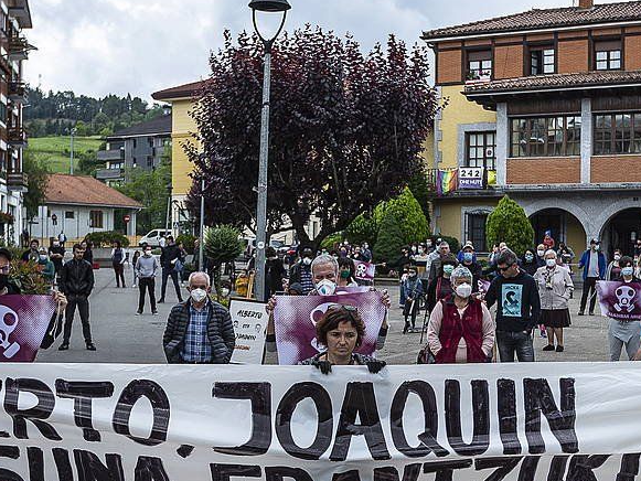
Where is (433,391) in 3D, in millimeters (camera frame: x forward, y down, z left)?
(6093, 802, -600)

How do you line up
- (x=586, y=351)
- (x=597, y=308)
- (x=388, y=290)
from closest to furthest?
(x=586, y=351)
(x=597, y=308)
(x=388, y=290)

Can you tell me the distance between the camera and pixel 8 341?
10.8 m

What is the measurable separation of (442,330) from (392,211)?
1590 inches

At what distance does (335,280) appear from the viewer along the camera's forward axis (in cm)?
1359

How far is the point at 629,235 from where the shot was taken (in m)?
52.6

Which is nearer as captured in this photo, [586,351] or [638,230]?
[586,351]

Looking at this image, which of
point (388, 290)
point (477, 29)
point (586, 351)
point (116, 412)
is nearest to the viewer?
point (116, 412)

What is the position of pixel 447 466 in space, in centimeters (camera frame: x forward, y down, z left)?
(593, 117, -66)

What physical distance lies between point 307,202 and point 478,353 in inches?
706

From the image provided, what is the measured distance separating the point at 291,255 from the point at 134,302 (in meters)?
5.67

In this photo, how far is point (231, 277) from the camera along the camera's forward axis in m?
35.2

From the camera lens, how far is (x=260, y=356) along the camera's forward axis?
14031mm

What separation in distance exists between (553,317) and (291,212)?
9.66 meters

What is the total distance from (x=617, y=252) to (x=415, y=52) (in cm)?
1857

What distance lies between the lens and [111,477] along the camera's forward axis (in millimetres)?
5765

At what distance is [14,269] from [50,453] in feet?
35.0

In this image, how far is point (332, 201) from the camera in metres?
28.5

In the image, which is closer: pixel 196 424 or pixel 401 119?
pixel 196 424

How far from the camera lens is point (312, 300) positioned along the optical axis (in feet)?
42.8

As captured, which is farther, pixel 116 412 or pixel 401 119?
pixel 401 119

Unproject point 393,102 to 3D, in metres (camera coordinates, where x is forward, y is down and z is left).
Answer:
(28.08, -3.33, -1.76)

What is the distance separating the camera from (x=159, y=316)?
94.4 feet
